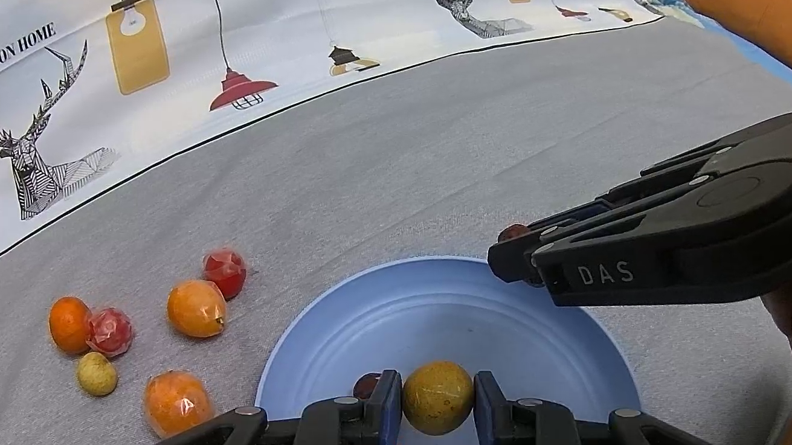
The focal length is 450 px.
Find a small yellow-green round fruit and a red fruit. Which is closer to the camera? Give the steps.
Small yellow-green round fruit: pixel (438, 390), depth ~ 13.9 cm
Red fruit: pixel (226, 270), depth ~ 27.1 cm
Comparison: 13.9 < 27.1
Answer: small yellow-green round fruit
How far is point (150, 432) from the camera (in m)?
0.21
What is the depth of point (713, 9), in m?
1.04
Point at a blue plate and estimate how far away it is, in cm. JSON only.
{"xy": [408, 314], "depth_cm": 27.4}
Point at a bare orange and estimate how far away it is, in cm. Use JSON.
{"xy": [68, 320], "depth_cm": 21.2}
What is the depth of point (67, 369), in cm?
21.8
